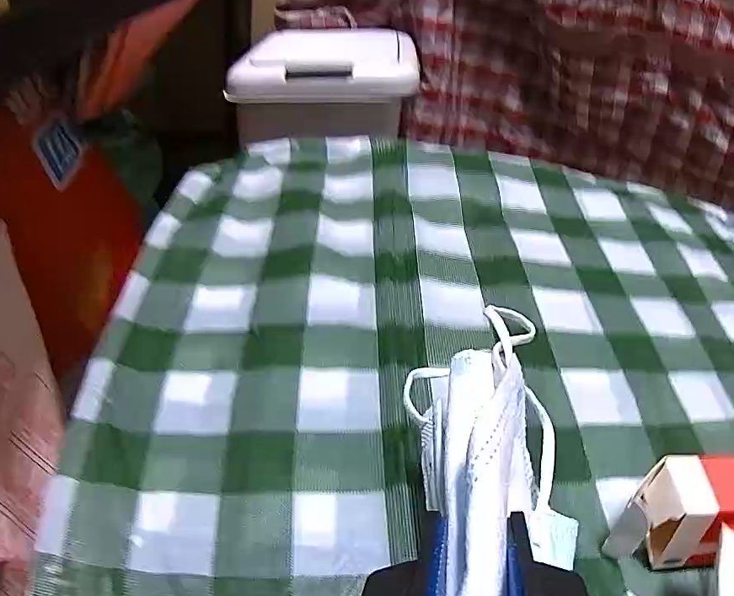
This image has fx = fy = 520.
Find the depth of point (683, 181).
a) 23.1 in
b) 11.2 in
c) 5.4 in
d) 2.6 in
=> a
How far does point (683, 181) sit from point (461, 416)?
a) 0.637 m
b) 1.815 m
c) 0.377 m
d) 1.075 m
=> a
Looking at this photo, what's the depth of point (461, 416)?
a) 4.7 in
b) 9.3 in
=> a
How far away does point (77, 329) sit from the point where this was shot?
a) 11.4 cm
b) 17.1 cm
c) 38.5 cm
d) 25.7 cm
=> c
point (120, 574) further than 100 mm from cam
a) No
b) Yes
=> b
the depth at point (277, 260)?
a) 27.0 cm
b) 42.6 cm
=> a
